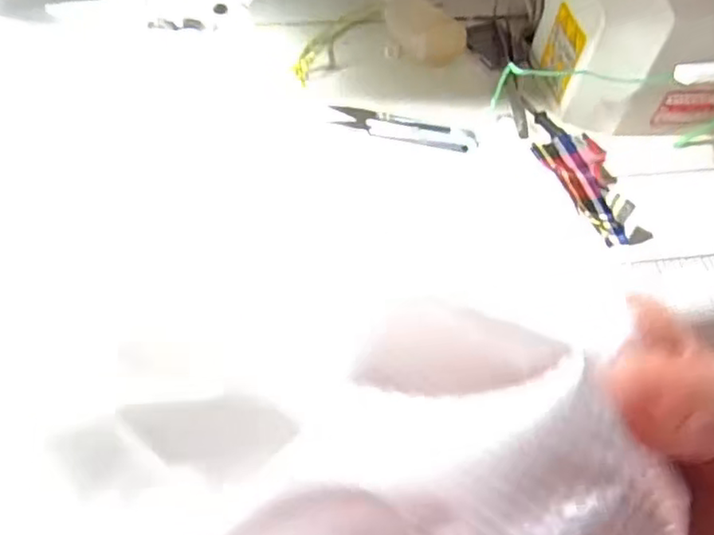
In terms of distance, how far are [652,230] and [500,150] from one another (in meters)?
0.105

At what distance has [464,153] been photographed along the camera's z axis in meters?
0.406

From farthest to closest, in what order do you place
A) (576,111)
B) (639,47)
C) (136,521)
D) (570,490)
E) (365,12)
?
(365,12), (576,111), (639,47), (136,521), (570,490)

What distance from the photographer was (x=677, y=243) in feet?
1.238

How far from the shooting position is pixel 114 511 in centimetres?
23.4

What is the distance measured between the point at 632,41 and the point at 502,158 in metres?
0.100

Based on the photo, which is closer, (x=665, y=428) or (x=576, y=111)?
(x=665, y=428)

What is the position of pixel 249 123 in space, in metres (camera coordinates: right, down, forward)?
(-0.071, -0.094, 0.417)

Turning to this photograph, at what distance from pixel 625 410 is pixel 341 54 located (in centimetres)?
38.8

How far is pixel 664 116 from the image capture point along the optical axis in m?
0.420

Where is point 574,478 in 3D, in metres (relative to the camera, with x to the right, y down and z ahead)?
(0.042, 0.040, 0.121)

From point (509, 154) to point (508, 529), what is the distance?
32.1 centimetres

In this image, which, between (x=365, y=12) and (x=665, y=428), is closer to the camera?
(x=665, y=428)

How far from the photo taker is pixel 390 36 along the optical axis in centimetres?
47.0

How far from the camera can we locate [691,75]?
0.366m

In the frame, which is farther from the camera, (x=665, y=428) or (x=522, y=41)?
(x=522, y=41)

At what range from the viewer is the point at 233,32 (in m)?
0.446

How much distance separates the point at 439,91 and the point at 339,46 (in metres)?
0.081

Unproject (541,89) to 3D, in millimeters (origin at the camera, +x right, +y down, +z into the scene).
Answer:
(130, -125, 447)

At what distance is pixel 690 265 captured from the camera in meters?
0.373

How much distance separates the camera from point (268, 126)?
41.6 centimetres

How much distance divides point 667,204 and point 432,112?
6.33 inches

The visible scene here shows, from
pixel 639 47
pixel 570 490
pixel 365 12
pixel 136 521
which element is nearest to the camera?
pixel 570 490
